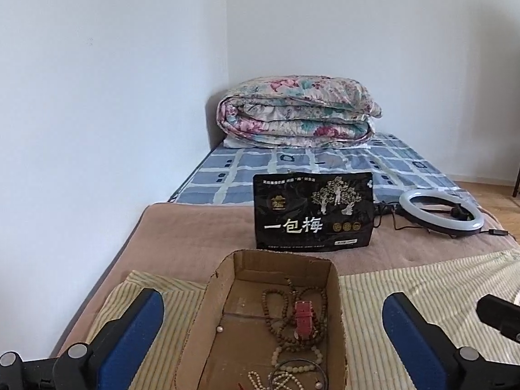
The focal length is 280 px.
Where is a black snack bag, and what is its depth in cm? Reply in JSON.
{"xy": [303, 212], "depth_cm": 53.4}
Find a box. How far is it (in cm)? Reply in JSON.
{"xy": [217, 362], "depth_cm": 32.1}
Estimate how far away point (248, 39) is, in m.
1.439
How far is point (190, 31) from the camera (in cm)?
86.2
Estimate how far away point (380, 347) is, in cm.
33.9
